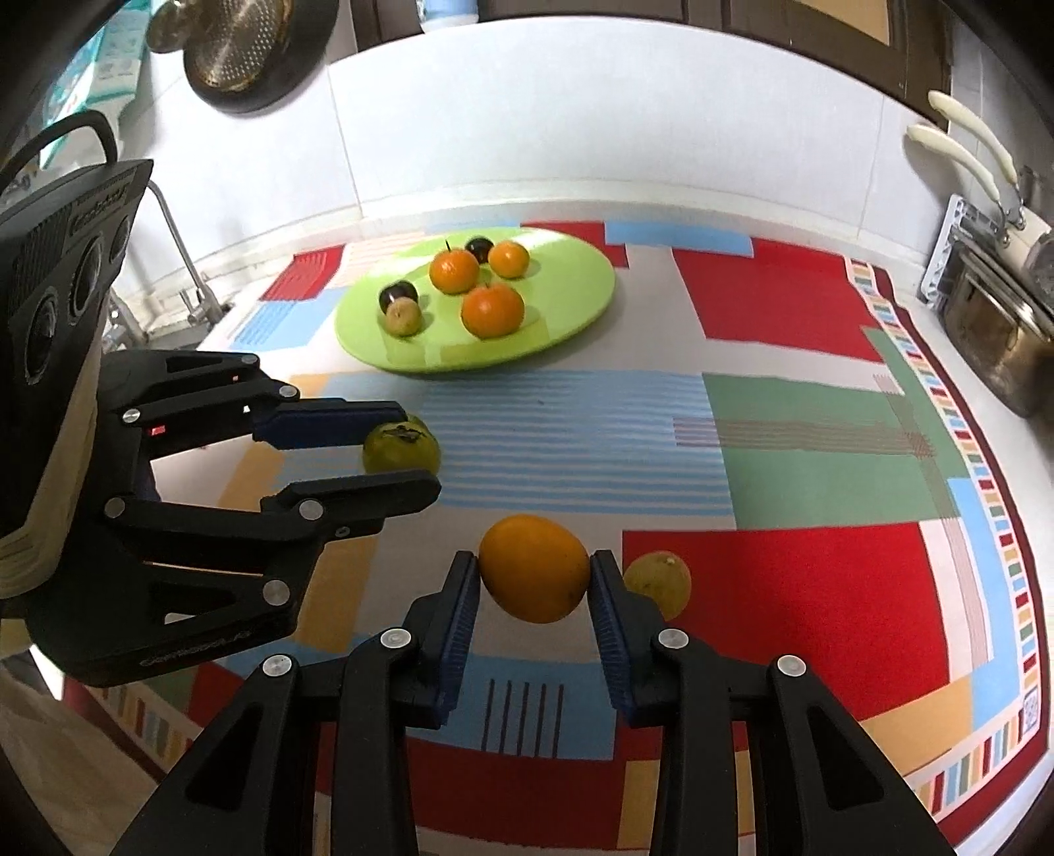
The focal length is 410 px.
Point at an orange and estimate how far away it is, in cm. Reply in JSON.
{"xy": [532, 563], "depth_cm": 10.6}
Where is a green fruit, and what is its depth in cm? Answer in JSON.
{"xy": [396, 444], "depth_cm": 13.5}
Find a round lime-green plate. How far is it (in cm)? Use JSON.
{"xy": [565, 290], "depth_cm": 28.8}
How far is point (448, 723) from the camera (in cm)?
12.7
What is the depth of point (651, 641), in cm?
7.4
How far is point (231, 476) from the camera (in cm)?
21.1
